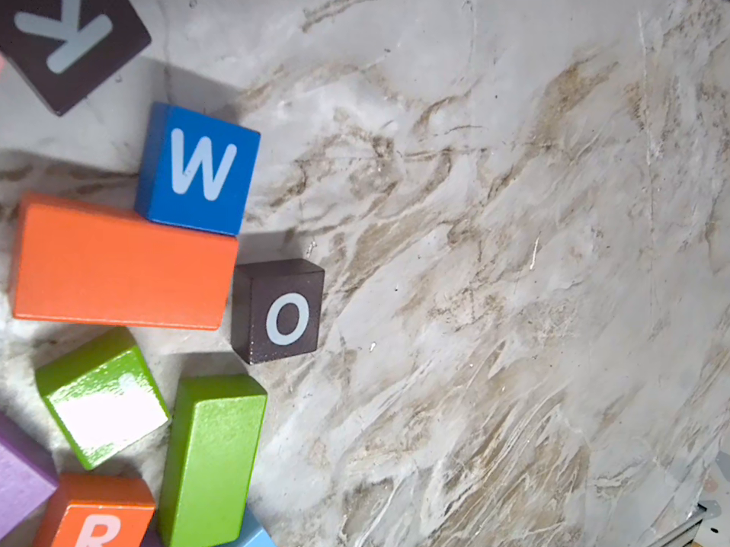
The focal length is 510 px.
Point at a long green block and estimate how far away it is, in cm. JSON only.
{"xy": [219, 403], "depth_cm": 17.4}
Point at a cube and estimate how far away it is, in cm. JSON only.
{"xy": [97, 384], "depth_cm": 14.8}
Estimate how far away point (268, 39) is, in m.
0.159
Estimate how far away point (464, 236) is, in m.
0.237
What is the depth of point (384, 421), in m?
0.248
